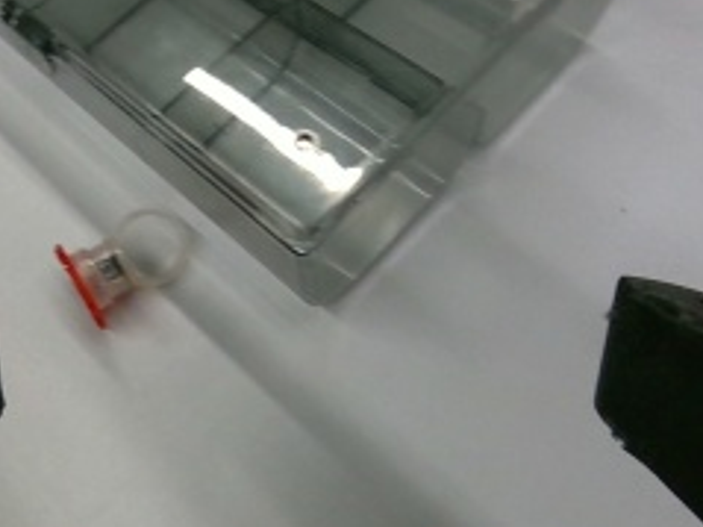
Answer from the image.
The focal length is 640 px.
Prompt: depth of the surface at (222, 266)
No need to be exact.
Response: Roughly 0.17m.

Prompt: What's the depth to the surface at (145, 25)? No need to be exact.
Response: Roughly 0.20m.

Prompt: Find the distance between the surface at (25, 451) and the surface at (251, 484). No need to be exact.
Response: Roughly 0.06m.

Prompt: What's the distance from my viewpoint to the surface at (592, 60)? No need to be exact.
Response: Roughly 0.20m.

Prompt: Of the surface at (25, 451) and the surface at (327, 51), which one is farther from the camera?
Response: The surface at (327, 51).

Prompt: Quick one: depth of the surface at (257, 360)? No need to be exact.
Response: Roughly 0.16m.

